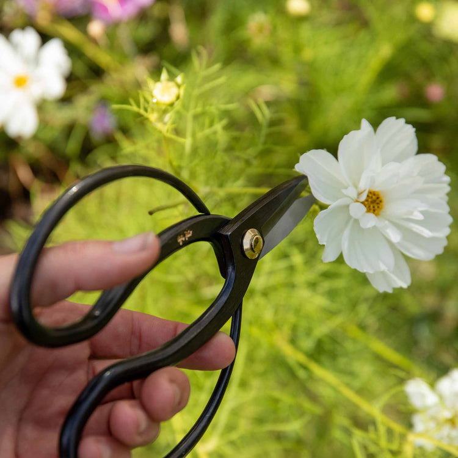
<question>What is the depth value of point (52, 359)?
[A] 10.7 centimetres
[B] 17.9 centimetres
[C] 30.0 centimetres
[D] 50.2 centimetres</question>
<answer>C</answer>
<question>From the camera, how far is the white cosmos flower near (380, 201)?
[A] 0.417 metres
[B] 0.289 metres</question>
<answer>B</answer>
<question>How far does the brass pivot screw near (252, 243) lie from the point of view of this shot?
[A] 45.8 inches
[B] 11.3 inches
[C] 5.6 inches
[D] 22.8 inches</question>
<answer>B</answer>
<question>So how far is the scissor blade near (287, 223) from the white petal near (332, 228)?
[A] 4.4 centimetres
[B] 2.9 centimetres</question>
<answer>B</answer>
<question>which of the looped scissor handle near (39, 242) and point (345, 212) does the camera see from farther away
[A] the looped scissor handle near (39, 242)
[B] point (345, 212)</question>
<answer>B</answer>
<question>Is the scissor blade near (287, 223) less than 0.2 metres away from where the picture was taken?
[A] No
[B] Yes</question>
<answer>A</answer>
